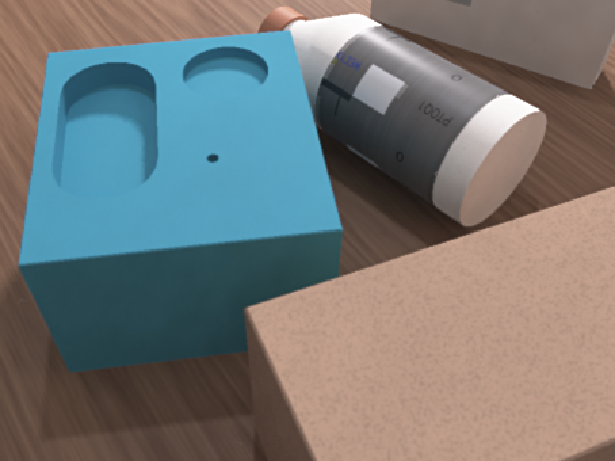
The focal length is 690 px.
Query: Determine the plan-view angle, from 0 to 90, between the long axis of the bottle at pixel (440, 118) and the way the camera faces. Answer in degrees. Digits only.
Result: 45
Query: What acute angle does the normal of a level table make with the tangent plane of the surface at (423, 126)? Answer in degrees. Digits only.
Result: 41
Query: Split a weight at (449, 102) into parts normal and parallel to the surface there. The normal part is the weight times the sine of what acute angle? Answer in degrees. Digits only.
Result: 69
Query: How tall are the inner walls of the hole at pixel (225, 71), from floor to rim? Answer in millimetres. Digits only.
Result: 5
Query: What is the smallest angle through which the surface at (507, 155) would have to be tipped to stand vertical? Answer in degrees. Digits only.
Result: 0
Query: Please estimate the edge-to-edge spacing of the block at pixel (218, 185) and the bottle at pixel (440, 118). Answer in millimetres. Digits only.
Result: 5
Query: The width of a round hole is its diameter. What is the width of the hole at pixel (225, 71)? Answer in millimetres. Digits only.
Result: 36
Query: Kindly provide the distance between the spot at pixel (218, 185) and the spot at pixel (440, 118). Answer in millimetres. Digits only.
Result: 106
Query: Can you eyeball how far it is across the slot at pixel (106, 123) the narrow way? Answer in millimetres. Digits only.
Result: 39
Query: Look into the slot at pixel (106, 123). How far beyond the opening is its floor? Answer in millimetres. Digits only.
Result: 11
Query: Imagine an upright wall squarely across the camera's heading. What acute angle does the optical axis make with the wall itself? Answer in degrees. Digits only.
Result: 42
